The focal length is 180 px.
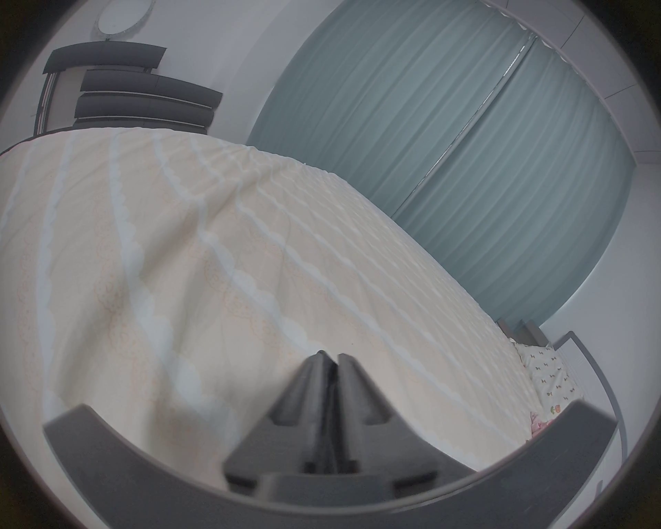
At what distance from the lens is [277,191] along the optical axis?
31.4cm

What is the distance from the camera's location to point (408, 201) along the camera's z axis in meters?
1.167

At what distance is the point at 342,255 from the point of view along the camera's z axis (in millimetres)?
270

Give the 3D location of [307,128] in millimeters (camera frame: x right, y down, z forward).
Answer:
(-200, -1199, 1342)

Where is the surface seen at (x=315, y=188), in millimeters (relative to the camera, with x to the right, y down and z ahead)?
(-41, -218, 491)

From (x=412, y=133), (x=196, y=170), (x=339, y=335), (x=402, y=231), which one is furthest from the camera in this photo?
(x=412, y=133)

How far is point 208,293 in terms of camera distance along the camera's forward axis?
0.354 ft

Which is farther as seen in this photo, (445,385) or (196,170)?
(196,170)

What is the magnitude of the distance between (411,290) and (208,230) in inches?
13.73

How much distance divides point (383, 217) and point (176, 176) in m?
0.808

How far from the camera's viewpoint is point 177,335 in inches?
3.02

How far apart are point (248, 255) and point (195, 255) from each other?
0.048 meters

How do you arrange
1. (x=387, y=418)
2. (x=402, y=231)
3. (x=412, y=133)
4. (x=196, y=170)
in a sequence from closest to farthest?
(x=387, y=418), (x=196, y=170), (x=402, y=231), (x=412, y=133)

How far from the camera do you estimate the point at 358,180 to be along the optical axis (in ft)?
4.300

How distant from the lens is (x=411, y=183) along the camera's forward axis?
45.23 inches

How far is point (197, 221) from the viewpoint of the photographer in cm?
14.2

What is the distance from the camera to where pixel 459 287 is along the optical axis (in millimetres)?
805

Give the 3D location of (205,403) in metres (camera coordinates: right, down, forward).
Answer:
(-0.062, 0.069, 0.063)

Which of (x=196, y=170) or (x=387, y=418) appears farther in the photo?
(x=196, y=170)

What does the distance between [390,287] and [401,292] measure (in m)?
0.030

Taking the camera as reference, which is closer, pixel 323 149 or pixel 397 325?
pixel 397 325

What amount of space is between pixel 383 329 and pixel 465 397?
0.177 m

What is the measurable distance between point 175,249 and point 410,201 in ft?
4.438
